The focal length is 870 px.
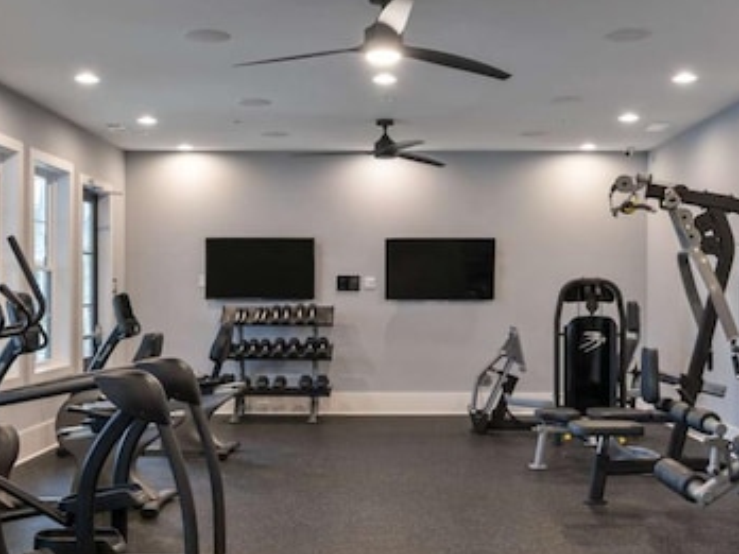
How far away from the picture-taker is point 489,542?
451 cm

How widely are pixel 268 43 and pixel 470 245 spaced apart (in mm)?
4385

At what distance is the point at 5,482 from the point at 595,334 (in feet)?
13.8

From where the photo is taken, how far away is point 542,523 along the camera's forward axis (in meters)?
4.89

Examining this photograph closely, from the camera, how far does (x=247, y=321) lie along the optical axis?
8.99 meters

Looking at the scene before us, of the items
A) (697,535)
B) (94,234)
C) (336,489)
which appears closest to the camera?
(697,535)

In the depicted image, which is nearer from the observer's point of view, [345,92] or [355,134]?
[345,92]

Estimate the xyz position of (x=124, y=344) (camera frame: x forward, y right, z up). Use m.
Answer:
(9.16, -2.59, -0.72)

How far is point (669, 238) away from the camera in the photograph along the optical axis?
8594 millimetres

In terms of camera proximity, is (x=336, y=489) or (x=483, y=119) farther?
(x=483, y=119)

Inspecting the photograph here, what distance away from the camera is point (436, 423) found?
8674 millimetres

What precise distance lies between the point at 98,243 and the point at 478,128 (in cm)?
401

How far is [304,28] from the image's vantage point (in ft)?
16.7

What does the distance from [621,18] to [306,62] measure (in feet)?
6.62

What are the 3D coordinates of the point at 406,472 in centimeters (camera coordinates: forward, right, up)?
(628, 27, -143)

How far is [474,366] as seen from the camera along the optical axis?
9284 millimetres

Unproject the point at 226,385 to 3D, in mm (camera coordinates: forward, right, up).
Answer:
(7267, -1202, -912)

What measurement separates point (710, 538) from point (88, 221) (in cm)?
664

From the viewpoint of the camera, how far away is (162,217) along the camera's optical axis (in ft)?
30.8

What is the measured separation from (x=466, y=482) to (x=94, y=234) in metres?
4.95

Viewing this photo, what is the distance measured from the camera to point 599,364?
6.43 metres

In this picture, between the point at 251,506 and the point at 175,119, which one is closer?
the point at 251,506

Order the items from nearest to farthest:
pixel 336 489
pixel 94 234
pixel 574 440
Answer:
pixel 336 489, pixel 574 440, pixel 94 234
